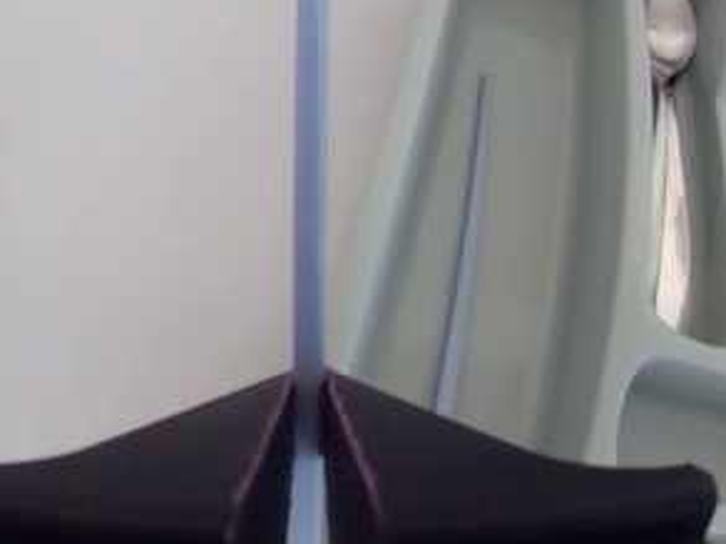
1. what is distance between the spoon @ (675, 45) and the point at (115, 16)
Around 30.0 centimeters, point to point.
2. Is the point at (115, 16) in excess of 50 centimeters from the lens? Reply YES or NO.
NO
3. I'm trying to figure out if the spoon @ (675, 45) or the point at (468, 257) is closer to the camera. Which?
The closer one is the point at (468, 257).
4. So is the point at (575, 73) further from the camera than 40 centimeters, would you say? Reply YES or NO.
NO
